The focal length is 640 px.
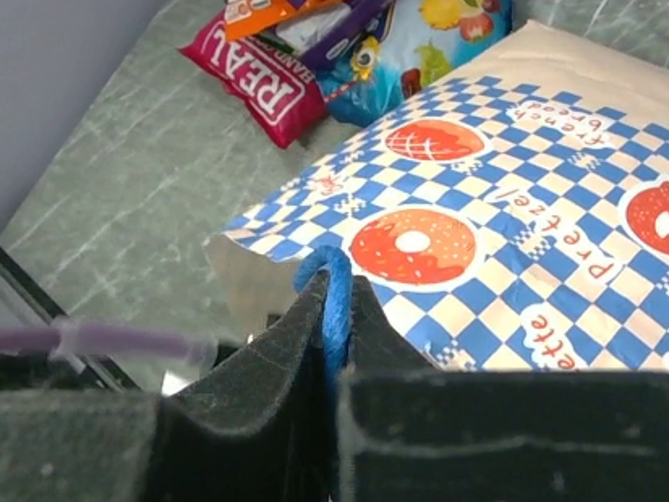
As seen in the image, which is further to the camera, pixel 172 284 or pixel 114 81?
pixel 114 81

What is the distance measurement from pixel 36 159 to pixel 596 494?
86.8 cm

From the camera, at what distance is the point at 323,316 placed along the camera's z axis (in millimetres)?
107

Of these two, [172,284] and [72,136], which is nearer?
[172,284]

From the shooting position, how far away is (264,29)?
563 mm

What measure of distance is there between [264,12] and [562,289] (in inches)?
16.93

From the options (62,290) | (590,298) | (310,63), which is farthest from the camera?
(62,290)

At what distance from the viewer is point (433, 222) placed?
234 millimetres

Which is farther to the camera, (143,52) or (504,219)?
(143,52)

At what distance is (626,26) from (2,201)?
2.375 ft

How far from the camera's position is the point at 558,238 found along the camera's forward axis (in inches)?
8.95

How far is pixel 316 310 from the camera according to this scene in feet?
0.36

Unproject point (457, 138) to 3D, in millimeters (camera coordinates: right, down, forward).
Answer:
(54, -50, 276)

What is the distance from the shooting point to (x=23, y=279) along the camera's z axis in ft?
2.44

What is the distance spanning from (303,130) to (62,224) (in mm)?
320

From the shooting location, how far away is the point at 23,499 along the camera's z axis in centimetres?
3.2

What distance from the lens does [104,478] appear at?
1.28 inches

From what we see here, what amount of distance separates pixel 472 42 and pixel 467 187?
0.33 metres

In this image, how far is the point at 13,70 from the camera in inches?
28.74

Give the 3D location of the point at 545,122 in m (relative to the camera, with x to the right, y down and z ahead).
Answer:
(0.094, -0.058, 0.277)

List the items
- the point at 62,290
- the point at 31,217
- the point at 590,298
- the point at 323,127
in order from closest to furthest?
1. the point at 590,298
2. the point at 323,127
3. the point at 62,290
4. the point at 31,217

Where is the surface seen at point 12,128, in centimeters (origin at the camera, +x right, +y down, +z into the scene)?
(-38.1, -14.5, 76.1)

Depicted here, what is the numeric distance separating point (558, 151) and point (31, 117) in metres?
0.70
